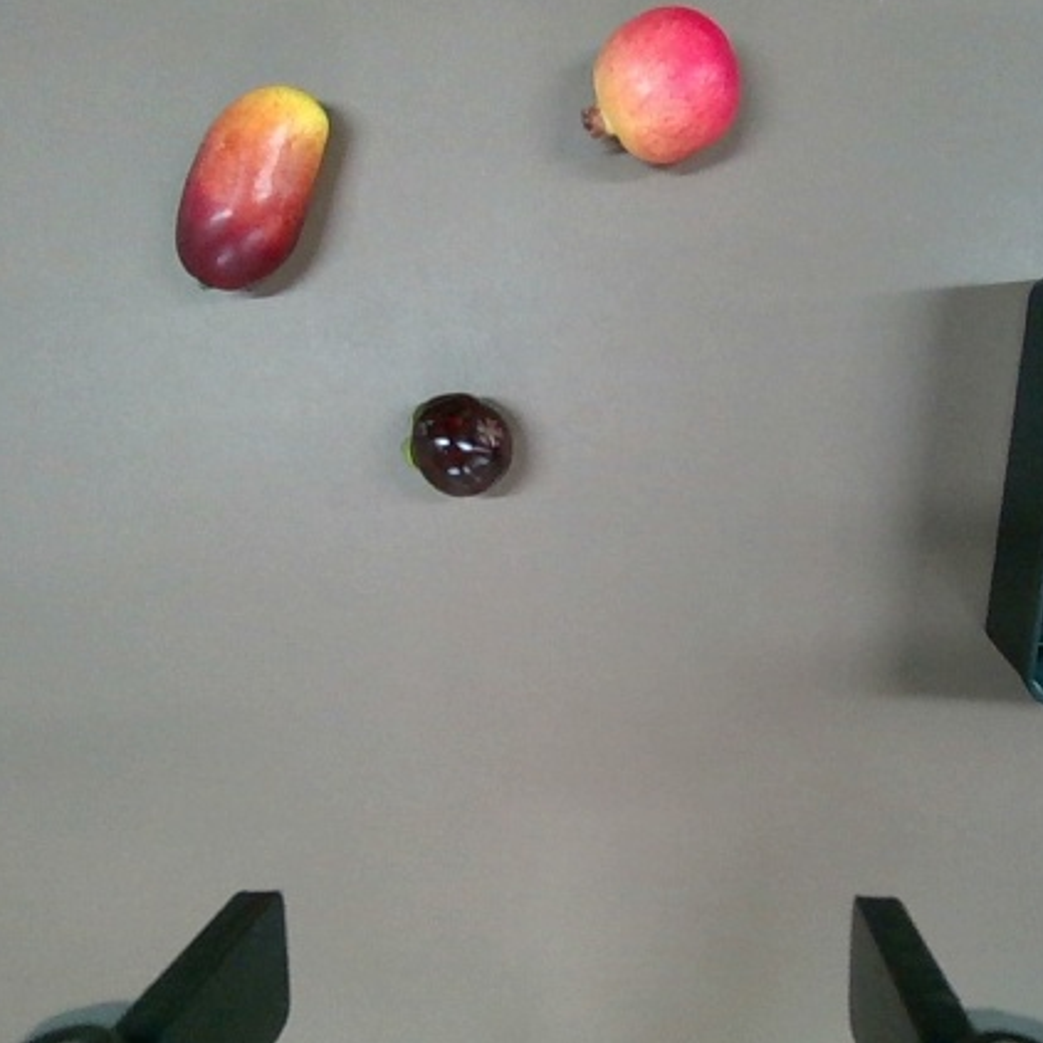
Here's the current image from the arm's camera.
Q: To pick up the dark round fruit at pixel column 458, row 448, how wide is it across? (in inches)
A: Close to 2.4 inches.
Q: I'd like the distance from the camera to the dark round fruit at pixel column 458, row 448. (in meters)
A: Estimated at 0.550 meters.
